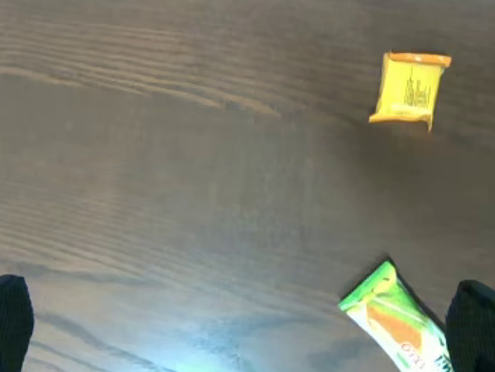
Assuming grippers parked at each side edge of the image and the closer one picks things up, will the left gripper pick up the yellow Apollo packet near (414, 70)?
no
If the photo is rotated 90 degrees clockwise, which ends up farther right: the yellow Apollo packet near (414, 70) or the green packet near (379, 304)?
the yellow Apollo packet
